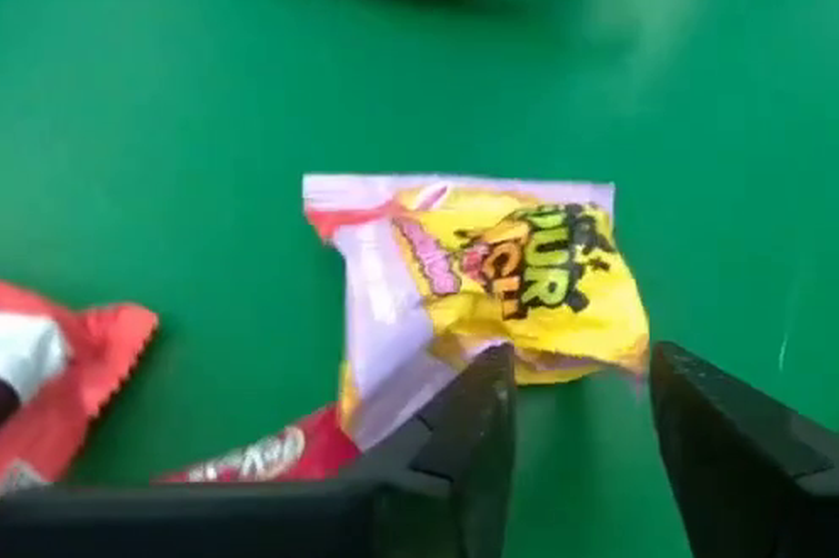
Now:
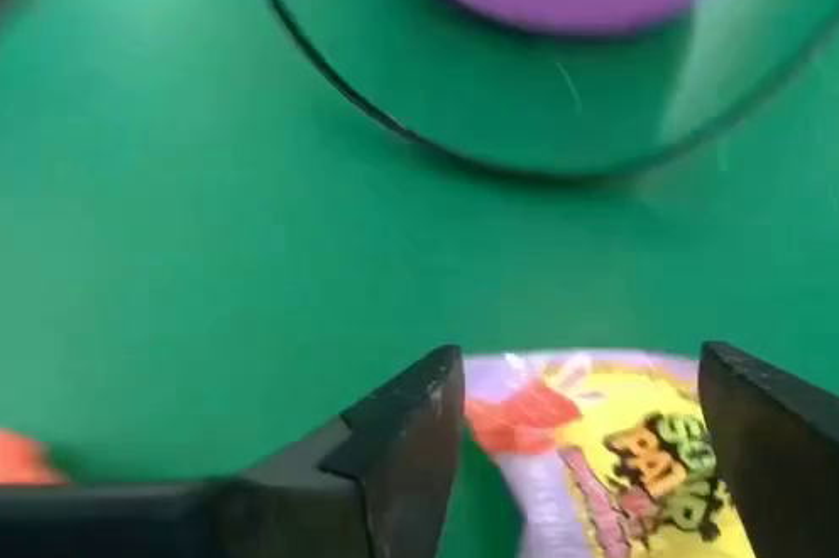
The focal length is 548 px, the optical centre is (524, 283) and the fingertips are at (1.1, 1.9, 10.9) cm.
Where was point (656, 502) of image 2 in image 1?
[515, 276]
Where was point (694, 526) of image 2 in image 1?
[559, 300]
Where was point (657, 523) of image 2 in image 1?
[519, 303]
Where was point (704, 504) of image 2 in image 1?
[566, 274]
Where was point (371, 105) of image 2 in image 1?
out of view
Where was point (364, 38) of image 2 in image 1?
out of view
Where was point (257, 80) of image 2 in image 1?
out of view
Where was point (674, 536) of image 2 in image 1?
[541, 315]
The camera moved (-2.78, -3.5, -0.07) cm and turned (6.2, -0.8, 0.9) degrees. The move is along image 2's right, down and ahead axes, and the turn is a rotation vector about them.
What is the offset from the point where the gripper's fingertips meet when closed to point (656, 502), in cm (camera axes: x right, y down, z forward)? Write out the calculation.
Same point in image 1: (515, 276)
Lens distortion: small
Without the rotation = (515, 276) rotated by (-6.2, 0.8, -0.9) degrees = (523, 336)
Parallax in y = 336 - 502 = -166 px
Pixels from centre = 336 - 283 = 53 px
Depth = (focal length * move down - pixels from centre * move ahead) / parallax = (548 * (-3.5) - 53 * (-0.07)) / (-166) = (-1918 - (-3.71)) / (-166) = -1914.29 / (-166) = 11.5 cm
Right of the camera = (x - centre x) * depth / focal length = (656 - 524) * 11.5 / 548 = 2.8 cm
Down from the camera = (y - centre y) * depth / focal length = (502 - 283) * 11.5 / 548 = 4.6 cm
From the fingertips = (right, down, depth) - fingertips = (2.8, 4.6, 11.5) - (1.1, 1.9, 10.9) = (1.7, 2.7, 0.6) cm
Is that point where the fingertips would close? no
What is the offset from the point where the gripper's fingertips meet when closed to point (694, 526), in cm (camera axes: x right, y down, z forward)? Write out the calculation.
Same point in image 1: (559, 300)
Lens distortion: small
Without the rotation = (559, 300) rotated by (-6.2, 0.8, -0.9) degrees = (568, 359)
Parallax in y = 359 - 526 = -167 px
Pixels from centre = 359 - 283 = 76 px
Depth = (focal length * move down - pixels from centre * move ahead) / parallax = (548 * (-3.5) - 76 * (-0.07)) / (-167) = (-1918 - (-5.32)) / (-167) = -1912.68 / (-167) = 11.5 cm
Right of the camera = (x - centre x) * depth / focal length = (694 - 524) * 11.5 / 548 = 3.6 cm
Down from the camera = (y - centre y) * depth / focal length = (526 - 283) * 11.5 / 548 = 5.1 cm
From the fingertips = (right, down, depth) - fingertips = (3.6, 5.1, 11.5) - (1.1, 1.9, 10.9) = (2.5, 3.2, 0.6) cm
Is that point where the fingertips would close? no
